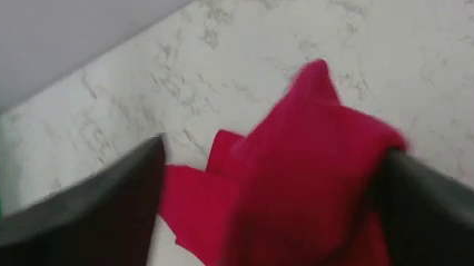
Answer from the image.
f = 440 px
Distance from the end of the fingers to the red fabric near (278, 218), please.
a: 55 mm
b: 26 mm
-> b
